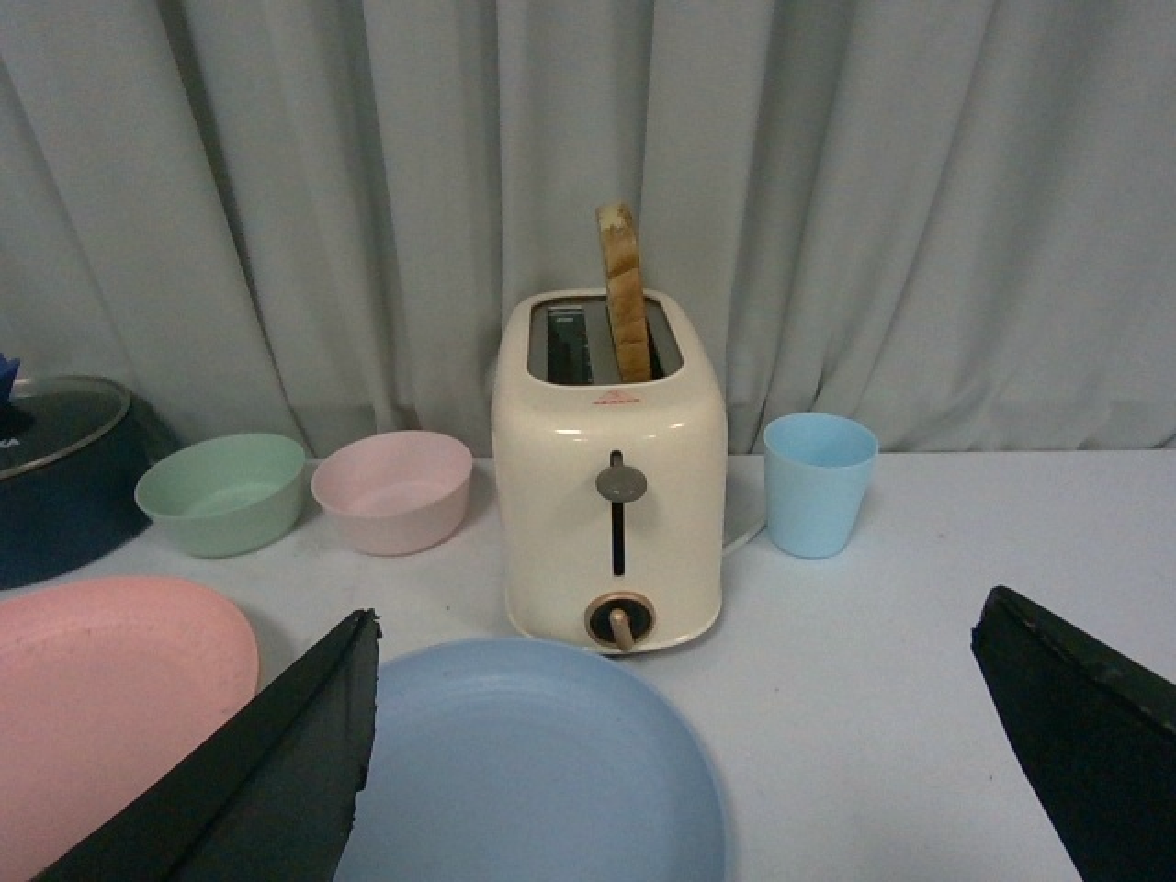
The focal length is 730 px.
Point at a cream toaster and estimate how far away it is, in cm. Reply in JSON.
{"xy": [610, 467], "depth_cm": 35.2}
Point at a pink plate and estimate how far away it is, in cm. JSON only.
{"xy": [124, 669], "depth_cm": 43.2}
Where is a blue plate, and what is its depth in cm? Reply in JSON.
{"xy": [528, 761], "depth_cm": 37.1}
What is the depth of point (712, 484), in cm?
38.6
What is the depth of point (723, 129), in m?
0.457
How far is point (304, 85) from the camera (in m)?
0.446
